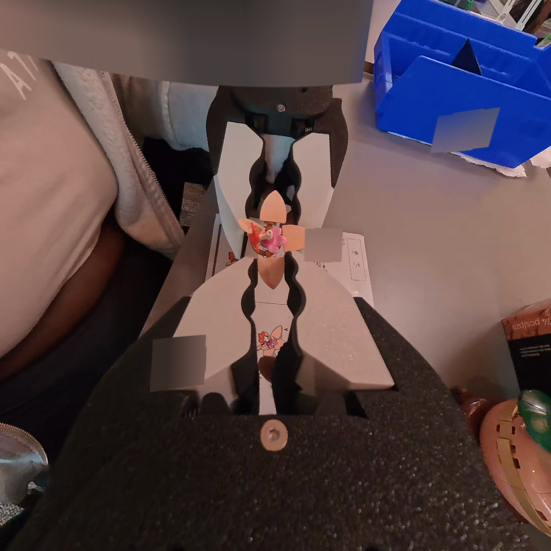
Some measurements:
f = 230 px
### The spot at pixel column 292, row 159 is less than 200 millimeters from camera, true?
Yes.

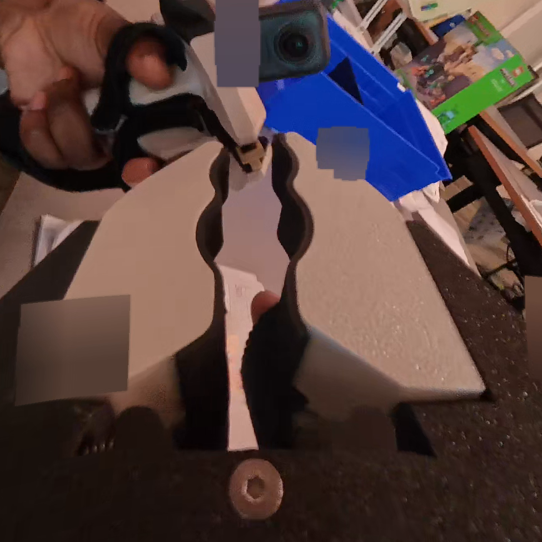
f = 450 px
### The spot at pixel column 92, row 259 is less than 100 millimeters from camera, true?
Yes.

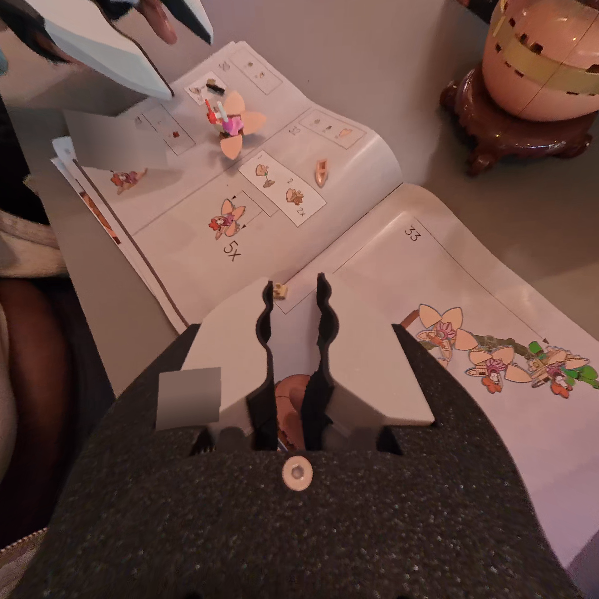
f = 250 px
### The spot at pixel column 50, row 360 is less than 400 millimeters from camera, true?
Yes.

